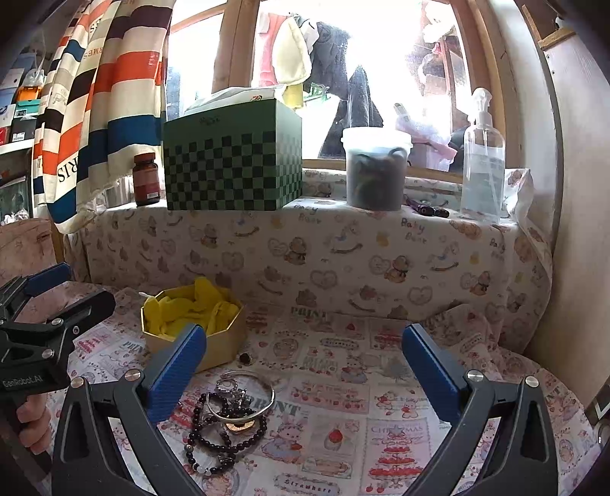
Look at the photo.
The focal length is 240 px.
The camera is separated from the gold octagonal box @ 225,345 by 8.4 inches.
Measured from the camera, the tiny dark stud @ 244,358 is 8.9 inches away.
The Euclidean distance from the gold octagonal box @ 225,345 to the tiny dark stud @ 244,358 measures 1.1 inches.
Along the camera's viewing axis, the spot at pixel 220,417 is 5.8 inches out.
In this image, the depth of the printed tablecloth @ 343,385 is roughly 7.8 inches.
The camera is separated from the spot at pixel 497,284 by 9.5 inches.
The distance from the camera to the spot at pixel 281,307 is 13.2 inches.
